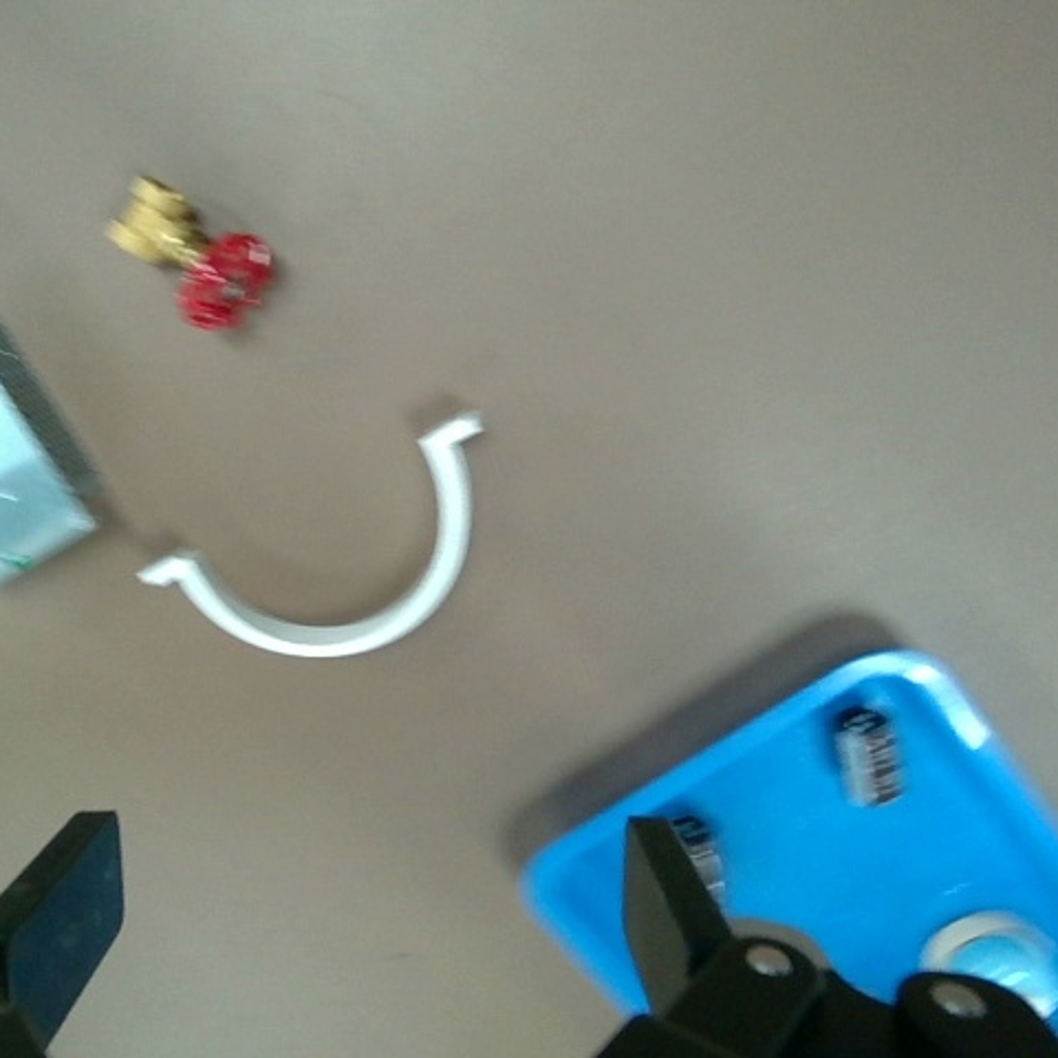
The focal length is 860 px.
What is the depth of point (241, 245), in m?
0.395
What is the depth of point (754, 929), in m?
0.527
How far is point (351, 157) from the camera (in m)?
0.412
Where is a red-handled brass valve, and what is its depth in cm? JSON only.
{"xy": [225, 281], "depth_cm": 39.5}
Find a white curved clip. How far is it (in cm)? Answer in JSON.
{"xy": [186, 567], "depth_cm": 46.4}
